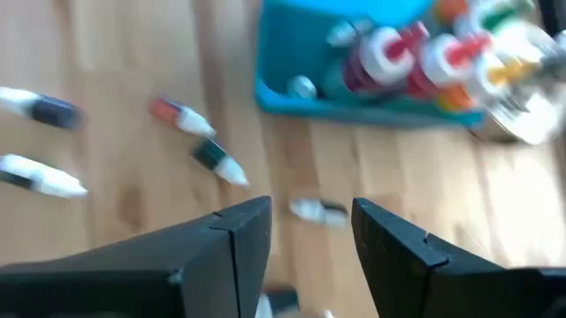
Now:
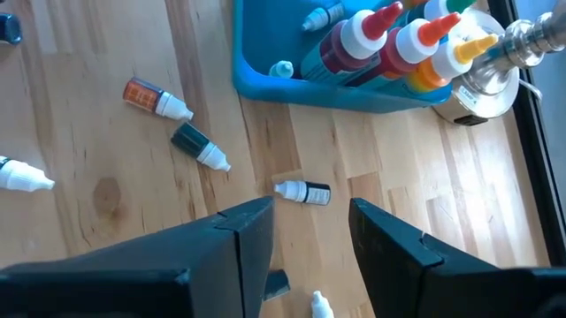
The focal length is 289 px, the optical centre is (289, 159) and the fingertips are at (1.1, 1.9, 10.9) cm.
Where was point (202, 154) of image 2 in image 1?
[218, 167]
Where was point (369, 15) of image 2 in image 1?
[388, 38]
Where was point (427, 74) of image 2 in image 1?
[456, 94]
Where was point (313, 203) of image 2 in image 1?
[331, 223]
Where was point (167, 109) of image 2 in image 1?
[186, 124]
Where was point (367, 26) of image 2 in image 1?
[387, 48]
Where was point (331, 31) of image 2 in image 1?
[352, 50]
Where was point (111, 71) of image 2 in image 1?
[140, 88]
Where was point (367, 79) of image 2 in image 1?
[390, 97]
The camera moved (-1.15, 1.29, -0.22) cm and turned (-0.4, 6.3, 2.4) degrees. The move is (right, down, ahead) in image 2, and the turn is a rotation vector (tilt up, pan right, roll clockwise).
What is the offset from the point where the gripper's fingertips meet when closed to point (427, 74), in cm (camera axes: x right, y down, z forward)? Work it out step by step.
Same point in image 1: (456, 94)
Lens distortion: small
With the camera's turn undone = (456, 94) rotated by (0.4, -6.3, -2.4) degrees = (414, 90)
Disparity in y = 90 - 74 = 16 px
Pixels from centre = 90 - 159 = -69 px
Depth = (focal length · move down - pixels from centre · move ahead) / disparity = (289 · 1.29 - (-69) · (-0.22)) / 16 = (372.81 - 15.18) / 16 = 357.63 / 16 = 22.4 cm
Right of the camera ≈ 10.8 cm
Down from the camera ≈ -6.7 cm
Offset = (right, down, depth) - fingertips = (10.8, -6.7, 22.4) - (1.1, 1.9, 10.9) = (9.7, -8.6, 11.5) cm
Between the fingers? no
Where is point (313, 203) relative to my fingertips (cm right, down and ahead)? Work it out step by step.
Same point in image 1: (331, 223)
Lens distortion: small
With the camera's turn undone = (331, 223) rotated by (0.4, -6.3, -2.4) degrees = (301, 219)
Disparity in y = 219 - 203 = 16 px
Pixels from centre = 219 - 159 = 60 px
Depth = (focal length · move down - pixels from centre · move ahead) / disparity = (289 · 1.29 - 60 · (-0.22)) / 16 = (372.81 - (-13.2)) / 16 = 386.01 / 16 = 24.1 cm
Right of the camera = (x - centre x) · depth / focal length = (313 - 289) · 24.1 / 289 = 2.0 cm
Down from the camera = (y - centre y) · depth / focal length = (203 - 159) · 24.1 / 289 = 3.7 cm
Offset = (right, down, depth) - fingertips = (2.0, 3.7, 24.1) - (1.1, 1.9, 10.9) = (0.9, 1.8, 13.2) cm
Between the fingers? no
